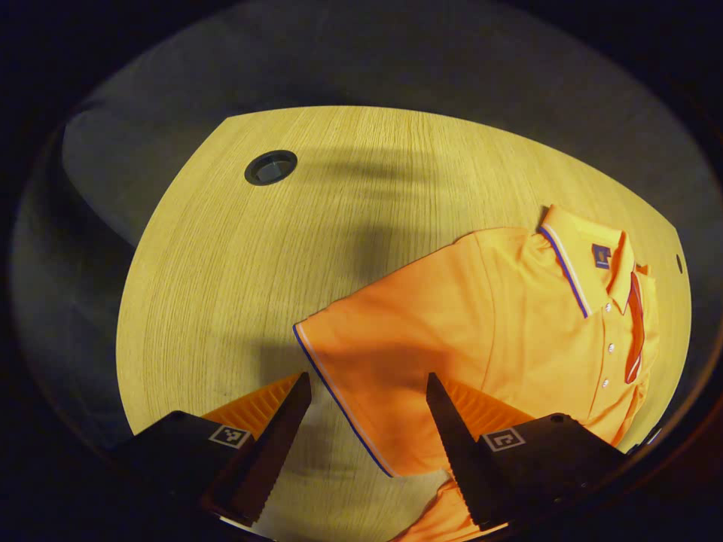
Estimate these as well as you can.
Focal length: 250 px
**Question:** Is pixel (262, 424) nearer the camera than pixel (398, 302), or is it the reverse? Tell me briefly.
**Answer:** Of pixel (262, 424) and pixel (398, 302), the one in front from the camera's view is pixel (262, 424).

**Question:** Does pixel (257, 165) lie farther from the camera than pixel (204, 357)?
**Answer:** Yes.

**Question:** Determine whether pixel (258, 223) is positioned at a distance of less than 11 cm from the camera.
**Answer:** No.

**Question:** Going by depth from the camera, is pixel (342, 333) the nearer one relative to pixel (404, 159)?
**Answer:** Yes.

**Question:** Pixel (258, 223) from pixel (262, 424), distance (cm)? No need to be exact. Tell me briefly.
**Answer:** The segment joining pixel (258, 223) and pixel (262, 424) has a length of 18 cm.

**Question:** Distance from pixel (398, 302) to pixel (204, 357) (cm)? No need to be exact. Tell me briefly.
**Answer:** As the crow flies, pixel (204, 357) to pixel (398, 302) is 17 cm.

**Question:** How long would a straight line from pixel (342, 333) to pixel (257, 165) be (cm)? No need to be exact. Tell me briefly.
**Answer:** Measured point to point, pixel (342, 333) and pixel (257, 165) are 21 cm apart.

